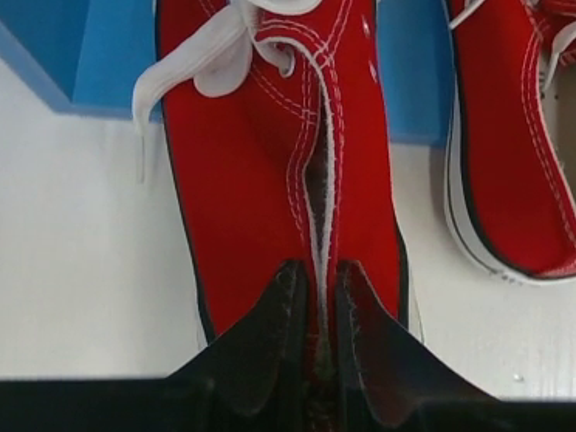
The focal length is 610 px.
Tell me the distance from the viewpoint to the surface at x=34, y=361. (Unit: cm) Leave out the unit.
24.6
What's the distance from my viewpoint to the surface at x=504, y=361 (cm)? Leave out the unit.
24.6
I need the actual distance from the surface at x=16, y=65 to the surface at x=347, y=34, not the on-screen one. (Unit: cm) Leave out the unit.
13.4
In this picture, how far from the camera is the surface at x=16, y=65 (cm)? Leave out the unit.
22.4
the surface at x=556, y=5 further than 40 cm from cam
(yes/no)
no
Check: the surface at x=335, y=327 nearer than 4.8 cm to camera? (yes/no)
no
